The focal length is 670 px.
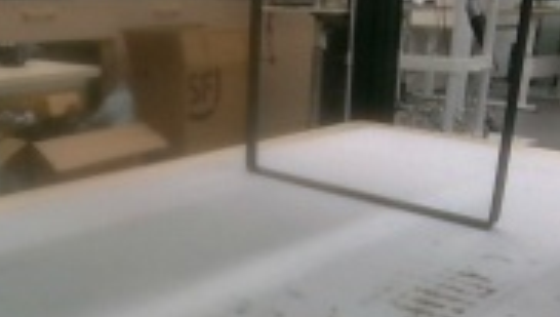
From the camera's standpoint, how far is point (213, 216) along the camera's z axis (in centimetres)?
43.0

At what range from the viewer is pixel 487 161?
602 millimetres

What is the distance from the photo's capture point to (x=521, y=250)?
38.9cm

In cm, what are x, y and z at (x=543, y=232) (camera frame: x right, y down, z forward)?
(15.8, 4.6, 42.1)

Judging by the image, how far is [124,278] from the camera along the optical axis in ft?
1.09

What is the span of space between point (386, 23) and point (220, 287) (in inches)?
19.86

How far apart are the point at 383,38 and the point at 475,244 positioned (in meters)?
0.41

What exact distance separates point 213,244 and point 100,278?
75 mm

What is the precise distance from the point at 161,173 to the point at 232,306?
0.24 metres

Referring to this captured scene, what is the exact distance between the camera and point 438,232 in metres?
0.41

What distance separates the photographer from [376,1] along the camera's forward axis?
2.479 feet

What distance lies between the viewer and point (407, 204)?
46.1cm

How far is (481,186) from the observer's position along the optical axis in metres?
0.52

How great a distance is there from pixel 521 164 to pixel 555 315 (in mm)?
294

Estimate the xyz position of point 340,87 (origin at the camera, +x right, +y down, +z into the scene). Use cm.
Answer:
(6.6, -7.9, 78.1)

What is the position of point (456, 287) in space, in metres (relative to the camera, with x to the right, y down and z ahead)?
(0.087, 0.064, 0.338)

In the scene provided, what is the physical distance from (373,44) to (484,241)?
40.4 cm

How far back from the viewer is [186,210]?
442 mm
